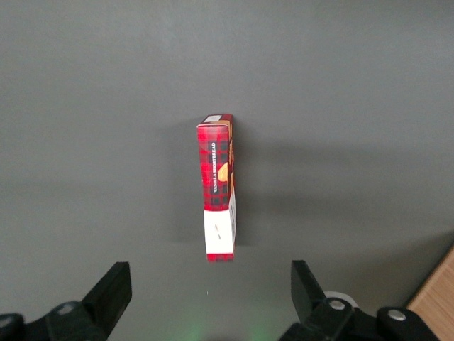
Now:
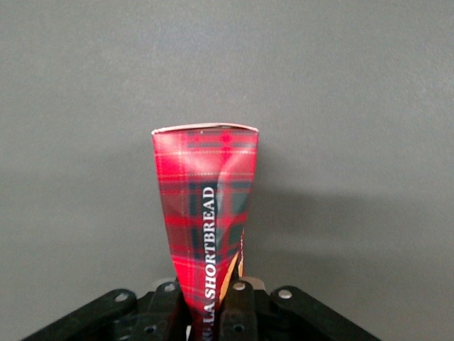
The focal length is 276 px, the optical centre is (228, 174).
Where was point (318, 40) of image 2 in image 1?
[271, 72]
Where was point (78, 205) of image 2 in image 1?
[160, 153]
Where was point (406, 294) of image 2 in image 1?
[316, 191]
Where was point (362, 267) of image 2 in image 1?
[294, 179]
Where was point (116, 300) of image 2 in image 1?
on the gripper
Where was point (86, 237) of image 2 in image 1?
[164, 168]
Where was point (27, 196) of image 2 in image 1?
[136, 150]
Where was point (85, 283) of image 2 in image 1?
[164, 190]
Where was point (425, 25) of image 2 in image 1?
[321, 64]
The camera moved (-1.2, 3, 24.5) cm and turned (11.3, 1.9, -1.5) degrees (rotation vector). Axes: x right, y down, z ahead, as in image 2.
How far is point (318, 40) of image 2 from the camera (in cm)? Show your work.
In image 1: (271, 72)
Lens distortion: small
Corrected for the turn = (271, 72) rotated by (-11.3, -1.9, 1.5) degrees = (262, 132)
Disparity in y = 132 - 40 = 92 px
Pixels from centre = 132 - 174 = -42 px
Depth = (focal length × move down - pixels from centre × move ahead) / disparity = (276 × 3 - (-42) × 24.5) / 92 = (828 - (-1029)) / 92 = 1857 / 92 = 20.2 cm
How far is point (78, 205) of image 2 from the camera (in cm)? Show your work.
In image 1: (160, 153)
Lens distortion: small
Corrected for the turn = (160, 153) rotated by (-11.3, -1.9, 1.5) degrees = (150, 206)
Disparity in x = 150 - 78 = 72 px
Pixels from centre = 150 - 228 = -78 px
Depth = (focal length × move right - pixels from centre × move ahead) / disparity = (276 × (-1.2) - (-78) × 24.5) / 72 = (-331.2 - (-1911)) / 72 = 1579.8 / 72 = 21.9 cm
